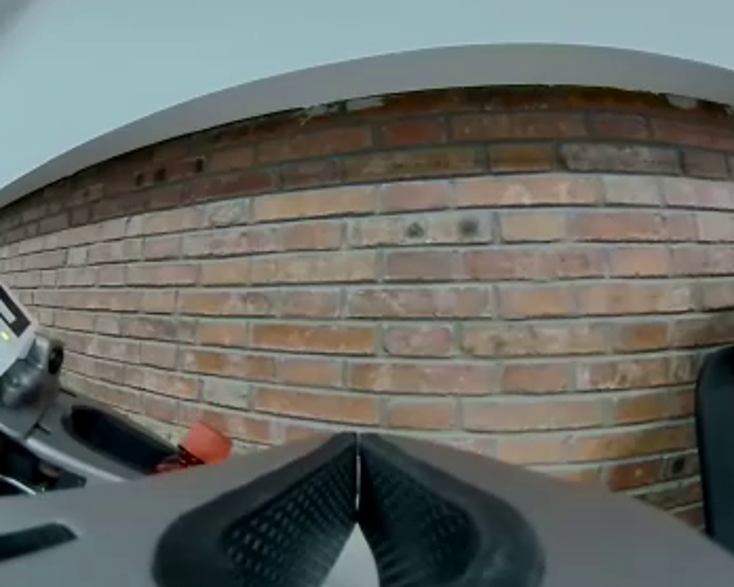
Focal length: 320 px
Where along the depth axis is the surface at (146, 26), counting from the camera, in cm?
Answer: 40.9 centimeters
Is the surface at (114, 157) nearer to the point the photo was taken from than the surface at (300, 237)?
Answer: No
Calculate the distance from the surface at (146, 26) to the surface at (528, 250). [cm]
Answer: 79.2 centimeters
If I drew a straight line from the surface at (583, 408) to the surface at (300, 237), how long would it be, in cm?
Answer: 52.8 centimeters
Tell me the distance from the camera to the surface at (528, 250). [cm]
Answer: 44.3 centimeters
